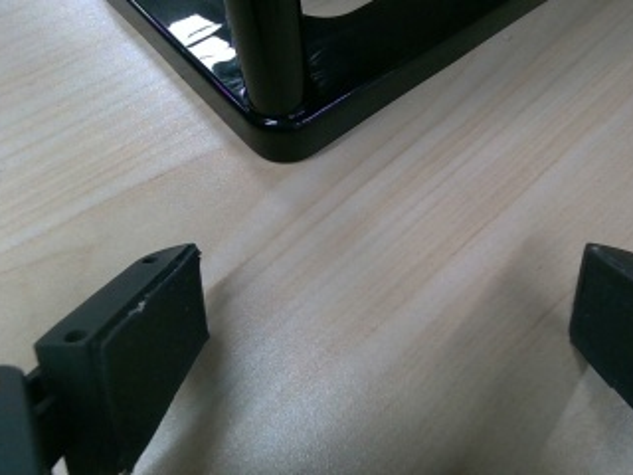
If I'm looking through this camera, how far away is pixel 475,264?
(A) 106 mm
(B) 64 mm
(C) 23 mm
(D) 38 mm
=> A
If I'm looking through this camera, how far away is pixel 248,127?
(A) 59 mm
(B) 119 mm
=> B
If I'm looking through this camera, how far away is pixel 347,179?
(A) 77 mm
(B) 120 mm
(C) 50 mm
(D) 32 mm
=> B
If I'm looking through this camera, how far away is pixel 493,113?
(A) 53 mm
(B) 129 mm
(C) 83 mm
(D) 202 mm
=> B
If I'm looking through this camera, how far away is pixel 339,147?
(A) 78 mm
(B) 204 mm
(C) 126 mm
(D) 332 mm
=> C
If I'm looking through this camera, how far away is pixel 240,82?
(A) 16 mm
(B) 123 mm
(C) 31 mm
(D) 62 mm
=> B
